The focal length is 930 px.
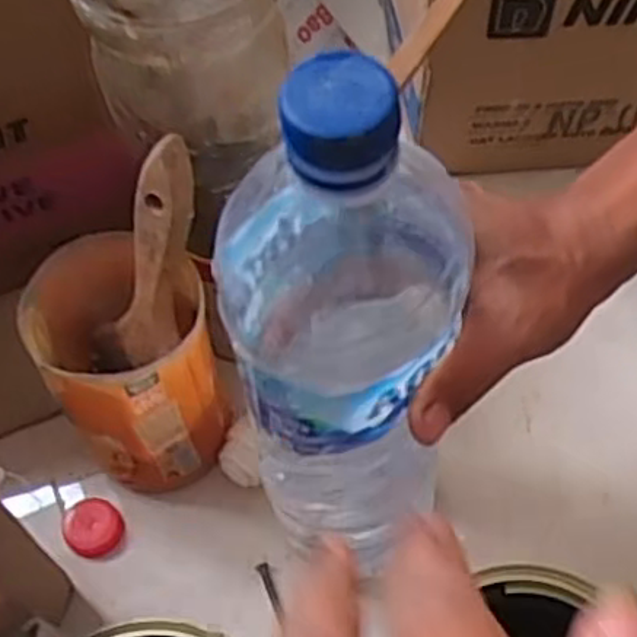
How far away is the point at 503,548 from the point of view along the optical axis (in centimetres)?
49.6

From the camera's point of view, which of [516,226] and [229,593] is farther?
[229,593]

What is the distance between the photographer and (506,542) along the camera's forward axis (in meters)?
0.498

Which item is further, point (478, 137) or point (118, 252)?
point (478, 137)

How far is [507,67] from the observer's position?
0.553m

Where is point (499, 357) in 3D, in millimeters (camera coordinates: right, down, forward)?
(69, 15, 346)

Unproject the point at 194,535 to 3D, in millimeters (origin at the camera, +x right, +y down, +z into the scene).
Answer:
(-66, 118, 506)

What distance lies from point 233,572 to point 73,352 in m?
0.143

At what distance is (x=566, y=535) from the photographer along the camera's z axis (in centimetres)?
50.6

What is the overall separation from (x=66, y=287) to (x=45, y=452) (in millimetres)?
122

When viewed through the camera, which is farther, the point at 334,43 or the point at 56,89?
the point at 334,43

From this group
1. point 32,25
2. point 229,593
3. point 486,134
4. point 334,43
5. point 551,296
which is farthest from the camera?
point 334,43

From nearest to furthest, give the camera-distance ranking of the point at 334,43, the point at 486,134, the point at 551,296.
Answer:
1. the point at 551,296
2. the point at 486,134
3. the point at 334,43

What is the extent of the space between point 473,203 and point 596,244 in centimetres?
5.4

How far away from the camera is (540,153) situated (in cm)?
61.9

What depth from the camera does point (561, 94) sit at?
571mm

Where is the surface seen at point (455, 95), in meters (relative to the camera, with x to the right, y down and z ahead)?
(0.085, -0.137, 0.571)

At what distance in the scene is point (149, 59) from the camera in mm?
374

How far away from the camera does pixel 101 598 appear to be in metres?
0.492

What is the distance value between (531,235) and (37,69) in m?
0.251

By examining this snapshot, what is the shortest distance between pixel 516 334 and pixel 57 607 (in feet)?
0.941

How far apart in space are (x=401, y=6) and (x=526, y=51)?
85 millimetres

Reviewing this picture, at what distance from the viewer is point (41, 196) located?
526mm
